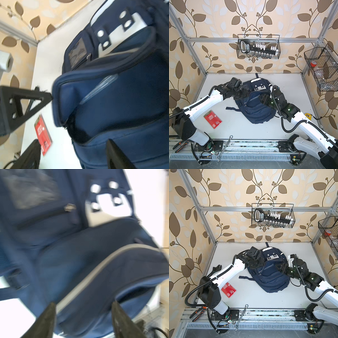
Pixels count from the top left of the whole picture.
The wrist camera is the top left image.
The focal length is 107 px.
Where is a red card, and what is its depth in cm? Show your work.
Location: (43, 136)
Endpoints: (38, 117), (48, 150)
Apparent span = sqrt((48 - 38)^2 + (150 - 117)^2) = 34 px
Actual span: about 16.1 cm
Distance from the camera = focal length * actual span / apparent span = 107 * 16.1 / 34 = 50.7 cm
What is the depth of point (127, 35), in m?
0.231
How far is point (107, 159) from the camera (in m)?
0.081
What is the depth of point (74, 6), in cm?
53.6
